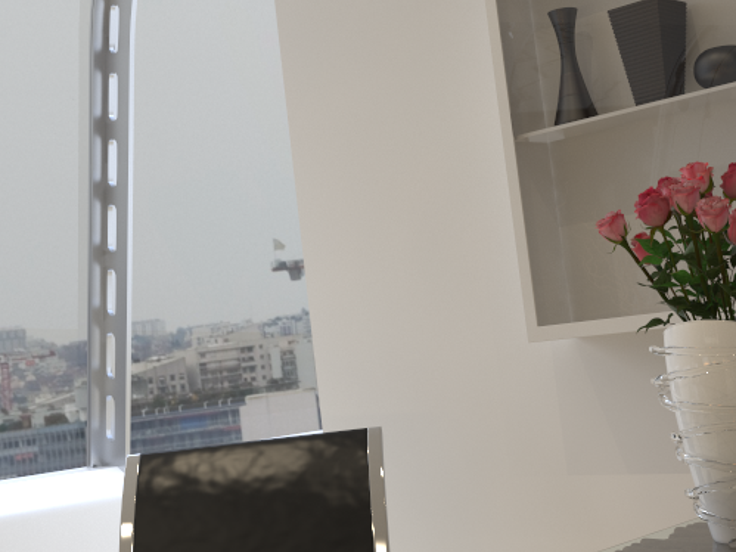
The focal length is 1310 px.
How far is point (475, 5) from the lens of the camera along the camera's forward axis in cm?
322

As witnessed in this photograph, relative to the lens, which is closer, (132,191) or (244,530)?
(244,530)

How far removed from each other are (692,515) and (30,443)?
389 cm

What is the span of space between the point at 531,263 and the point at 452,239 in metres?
0.42

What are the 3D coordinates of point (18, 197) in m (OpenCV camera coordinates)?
(-1.54, -0.35, 5.78)

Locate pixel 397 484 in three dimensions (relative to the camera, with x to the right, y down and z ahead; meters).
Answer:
(0.08, 0.55, 3.48)

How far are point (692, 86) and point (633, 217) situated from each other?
30 centimetres

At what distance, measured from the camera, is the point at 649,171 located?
270 cm

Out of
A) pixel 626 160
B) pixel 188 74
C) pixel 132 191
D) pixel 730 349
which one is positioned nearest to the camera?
pixel 730 349

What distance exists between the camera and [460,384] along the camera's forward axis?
3.31 metres

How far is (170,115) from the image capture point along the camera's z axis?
610 centimetres

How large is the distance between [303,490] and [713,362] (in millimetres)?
1216

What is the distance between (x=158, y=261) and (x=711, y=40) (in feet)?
13.2

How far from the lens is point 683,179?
7.47ft

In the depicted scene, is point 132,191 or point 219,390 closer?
point 132,191

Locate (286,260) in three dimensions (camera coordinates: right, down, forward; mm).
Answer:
(-407, -79, 6577)

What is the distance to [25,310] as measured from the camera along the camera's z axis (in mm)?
5895

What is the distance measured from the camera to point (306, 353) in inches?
265

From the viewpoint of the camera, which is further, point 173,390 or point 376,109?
point 173,390

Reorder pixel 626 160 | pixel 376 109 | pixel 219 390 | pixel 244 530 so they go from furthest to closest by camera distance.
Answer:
pixel 219 390 > pixel 376 109 > pixel 244 530 > pixel 626 160

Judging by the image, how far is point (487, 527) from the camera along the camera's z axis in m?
3.27

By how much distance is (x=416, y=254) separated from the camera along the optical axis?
339 centimetres

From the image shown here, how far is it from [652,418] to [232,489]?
99 cm
